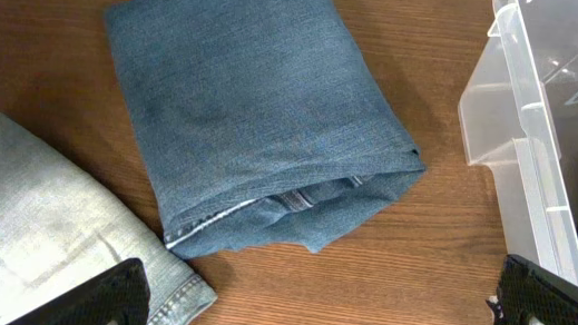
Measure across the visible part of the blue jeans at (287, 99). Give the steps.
Physical size: about 18.3 cm
Endpoints: (141, 152), (368, 71)
Apparent size = sqrt((368 - 141)^2 + (152 - 71)^2) = 241 px
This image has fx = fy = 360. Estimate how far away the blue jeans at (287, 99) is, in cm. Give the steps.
Depth = focal length * physical size / apparent size = 360 * 18.3 / 241 = 27.3 cm
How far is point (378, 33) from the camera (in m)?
0.349
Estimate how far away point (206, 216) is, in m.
0.259
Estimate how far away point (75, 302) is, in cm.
7.0
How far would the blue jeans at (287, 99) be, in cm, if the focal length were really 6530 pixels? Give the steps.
Depth = focal length * physical size / apparent size = 6530 * 18.3 / 241 = 495.8 cm
